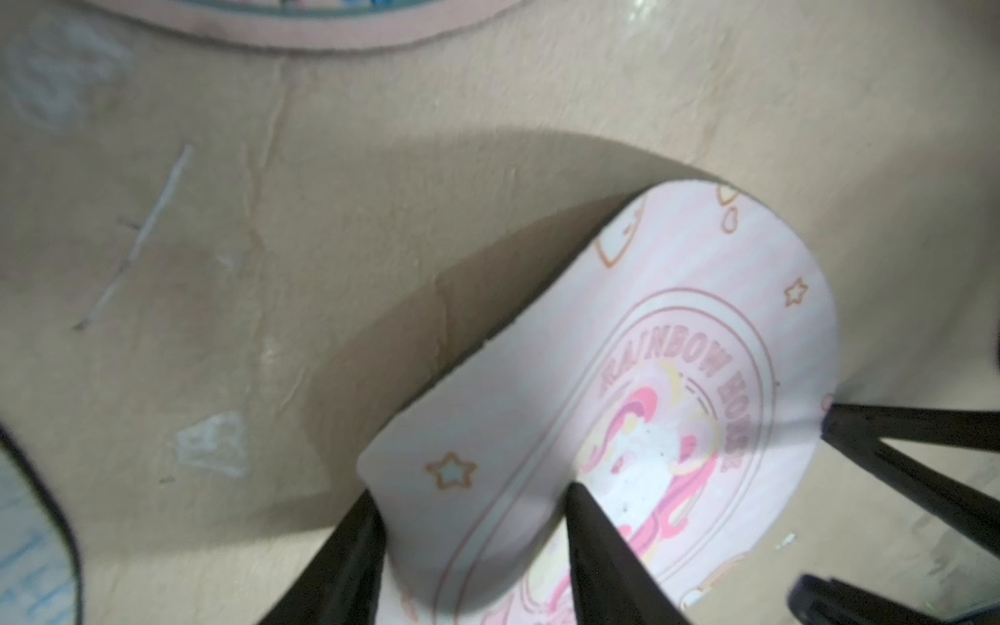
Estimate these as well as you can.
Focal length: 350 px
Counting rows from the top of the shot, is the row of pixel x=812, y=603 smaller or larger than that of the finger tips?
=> larger
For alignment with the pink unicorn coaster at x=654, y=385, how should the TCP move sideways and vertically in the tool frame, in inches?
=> 1.7 in right, 1.1 in up
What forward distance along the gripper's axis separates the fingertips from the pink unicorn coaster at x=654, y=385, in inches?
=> 0.5 in
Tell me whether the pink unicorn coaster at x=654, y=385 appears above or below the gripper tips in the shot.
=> above
